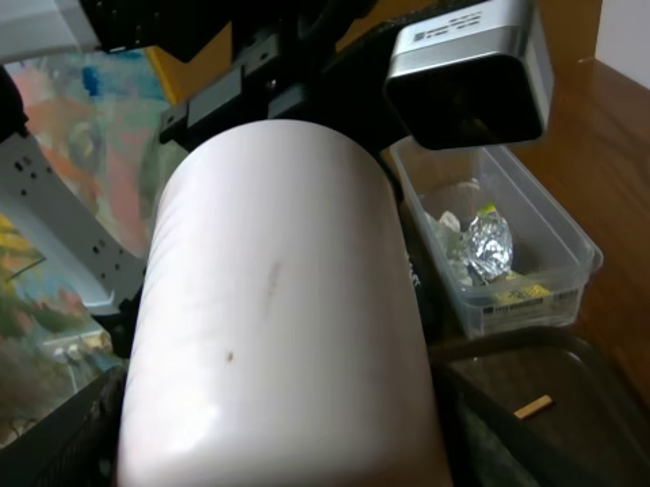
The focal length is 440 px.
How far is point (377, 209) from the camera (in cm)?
9.9
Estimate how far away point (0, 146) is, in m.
0.37
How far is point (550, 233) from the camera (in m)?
0.48
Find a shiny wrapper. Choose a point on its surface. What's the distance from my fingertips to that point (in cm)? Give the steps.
Where the fingertips would meet: pixel (262, 402), depth ≈ 9.5 cm
Shiny wrapper: pixel (489, 234), depth ≈ 52.6 cm
Ahead = object depth - fingertip depth = 52.6 - 9.5 = 43.1 cm
Right of the fingertips ≈ 27.1 cm
Down from the fingertips ≈ -4.3 cm
Straight-line distance = sqrt(ahead^2 + right^2 + down^2) = sqrt(43.1^2 + 27.1^2 + (-4.3)^2) = 51.1 cm
